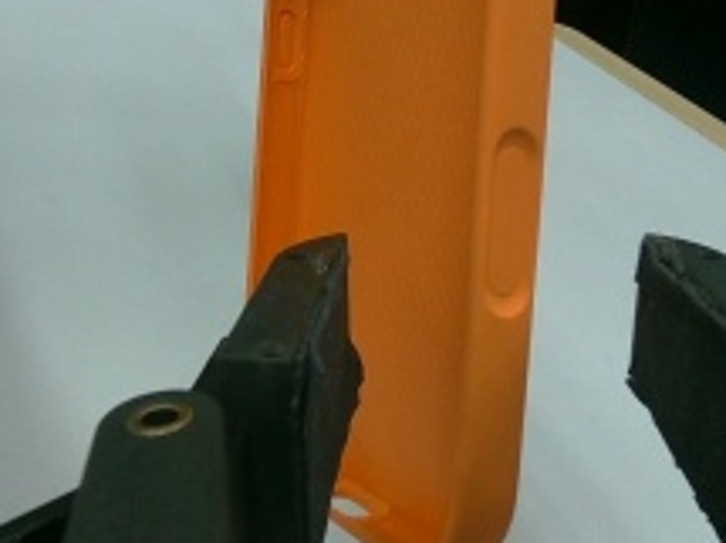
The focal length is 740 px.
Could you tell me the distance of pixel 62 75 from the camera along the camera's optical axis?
38.2 cm

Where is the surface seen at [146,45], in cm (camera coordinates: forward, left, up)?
(43.0, 12.2, 13.0)

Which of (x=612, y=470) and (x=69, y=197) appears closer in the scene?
(x=612, y=470)

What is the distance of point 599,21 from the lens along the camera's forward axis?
5.158ft

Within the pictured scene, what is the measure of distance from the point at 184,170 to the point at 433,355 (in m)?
0.232

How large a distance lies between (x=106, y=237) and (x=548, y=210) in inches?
8.09

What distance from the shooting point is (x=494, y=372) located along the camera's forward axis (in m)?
0.101

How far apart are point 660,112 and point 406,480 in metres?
0.447

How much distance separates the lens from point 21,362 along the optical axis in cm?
23.3

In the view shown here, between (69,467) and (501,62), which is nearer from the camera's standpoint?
(501,62)

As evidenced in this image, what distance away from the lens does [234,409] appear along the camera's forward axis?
7.0 centimetres

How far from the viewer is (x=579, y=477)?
231mm

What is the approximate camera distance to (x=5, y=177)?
30.6 cm

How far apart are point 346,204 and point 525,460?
12.2cm

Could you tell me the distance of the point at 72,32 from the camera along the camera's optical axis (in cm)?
42.5

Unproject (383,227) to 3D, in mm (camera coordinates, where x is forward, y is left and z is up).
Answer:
(142, -4, 9)

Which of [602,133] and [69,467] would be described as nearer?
[69,467]

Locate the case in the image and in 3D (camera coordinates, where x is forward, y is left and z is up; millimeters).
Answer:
(413, 99), at (134, -10, 32)
